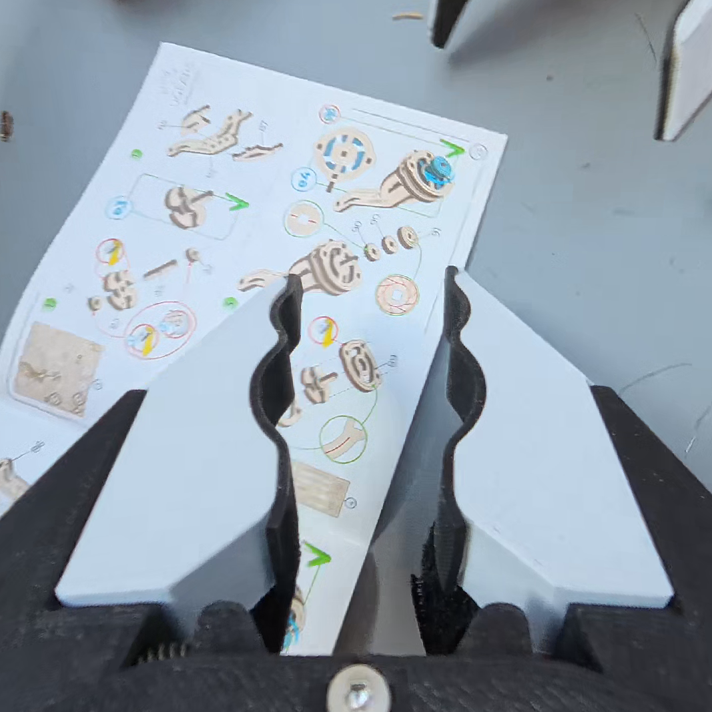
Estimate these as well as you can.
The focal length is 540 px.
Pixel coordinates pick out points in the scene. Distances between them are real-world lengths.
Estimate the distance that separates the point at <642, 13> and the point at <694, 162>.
It's about 6.3 centimetres.
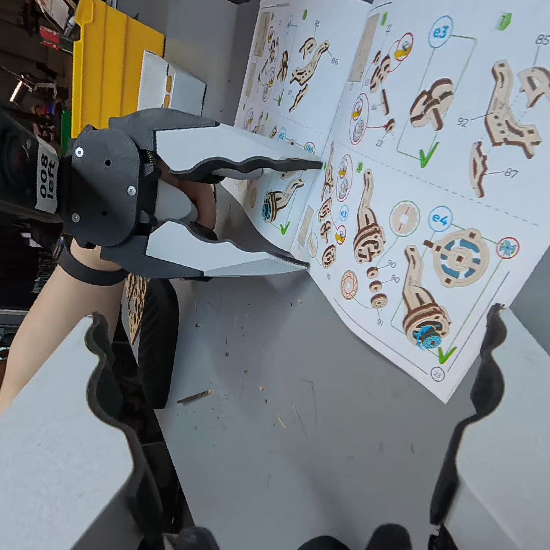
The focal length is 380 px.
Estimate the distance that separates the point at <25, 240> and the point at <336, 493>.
It's about 120.6 centimetres.
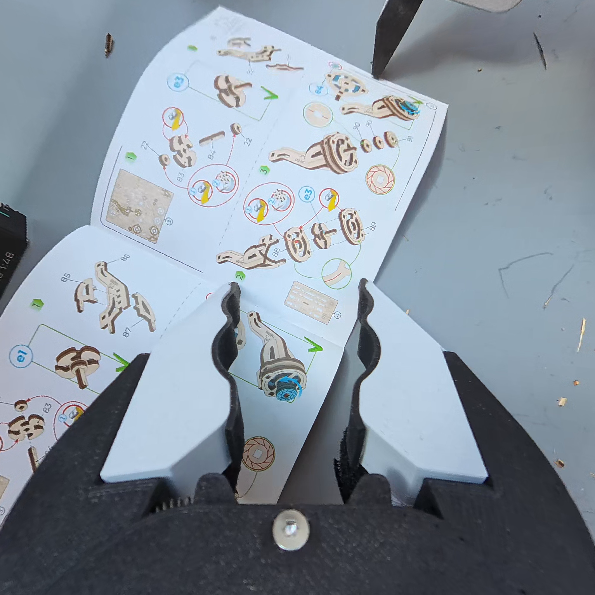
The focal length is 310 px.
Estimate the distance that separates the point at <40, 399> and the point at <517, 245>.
It's about 24.0 centimetres.
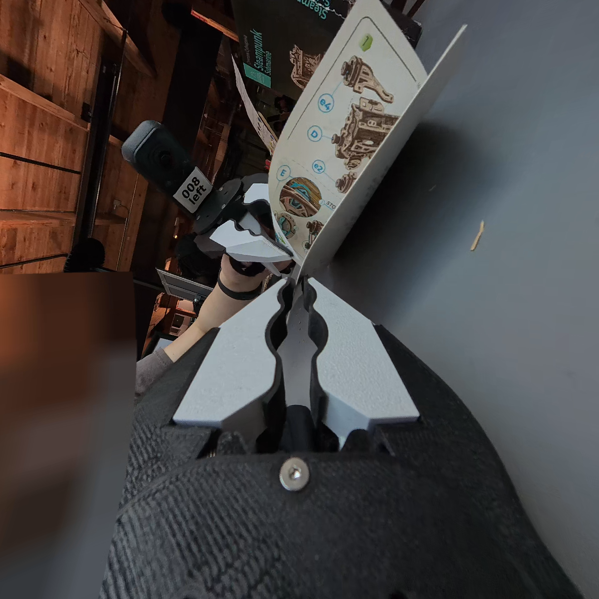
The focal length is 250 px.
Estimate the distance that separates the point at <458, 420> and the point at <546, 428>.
It's about 2.3 centimetres.
